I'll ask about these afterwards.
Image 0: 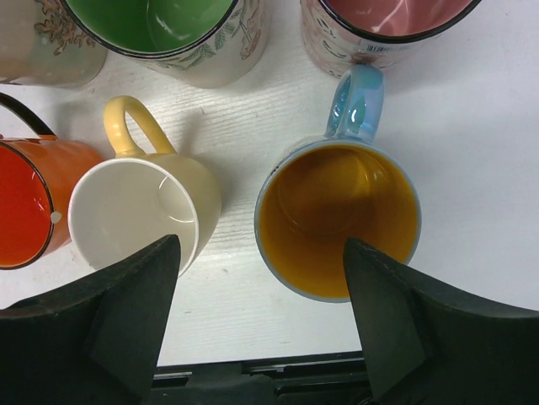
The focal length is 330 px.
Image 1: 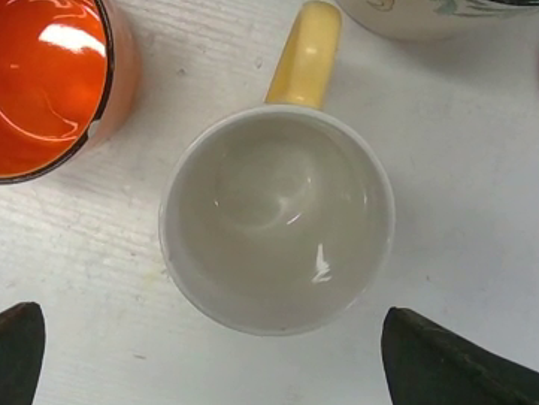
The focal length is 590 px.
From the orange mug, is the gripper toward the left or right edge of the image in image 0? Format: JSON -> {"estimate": "right"}
